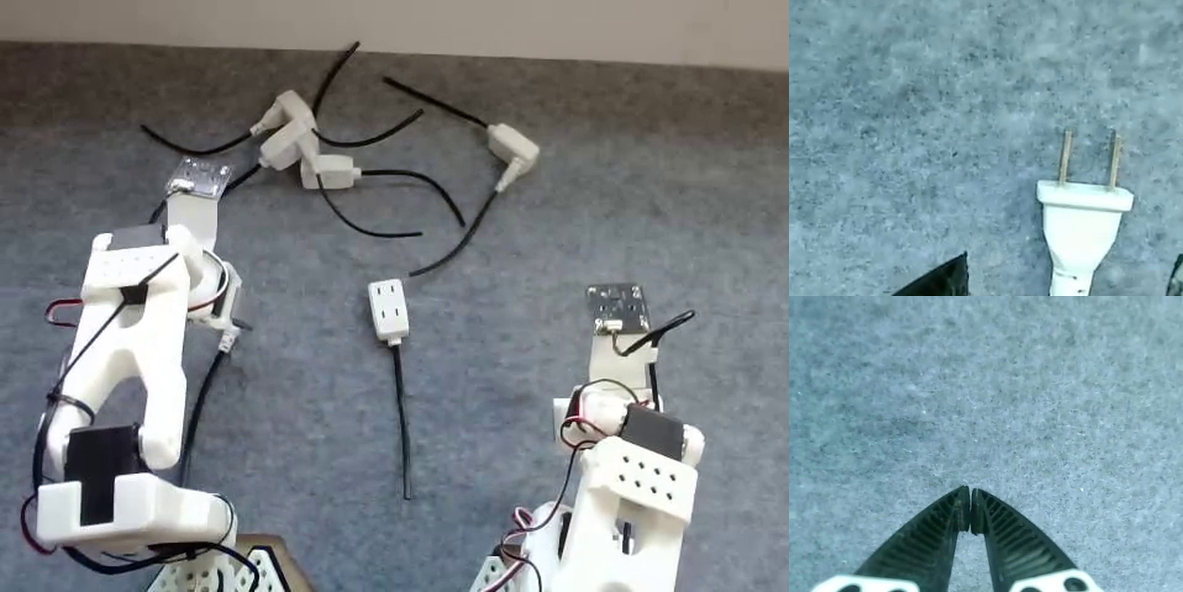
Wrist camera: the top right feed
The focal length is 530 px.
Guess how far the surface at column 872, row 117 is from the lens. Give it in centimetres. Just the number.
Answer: 14.3
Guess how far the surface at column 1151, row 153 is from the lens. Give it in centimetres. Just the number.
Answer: 13.8
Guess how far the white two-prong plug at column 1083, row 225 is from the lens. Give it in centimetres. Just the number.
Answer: 13.3
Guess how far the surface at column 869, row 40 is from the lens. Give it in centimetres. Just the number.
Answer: 13.9
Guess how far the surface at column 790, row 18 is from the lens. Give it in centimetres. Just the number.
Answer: 14.0
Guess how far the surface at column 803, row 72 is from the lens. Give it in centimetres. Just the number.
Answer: 14.3
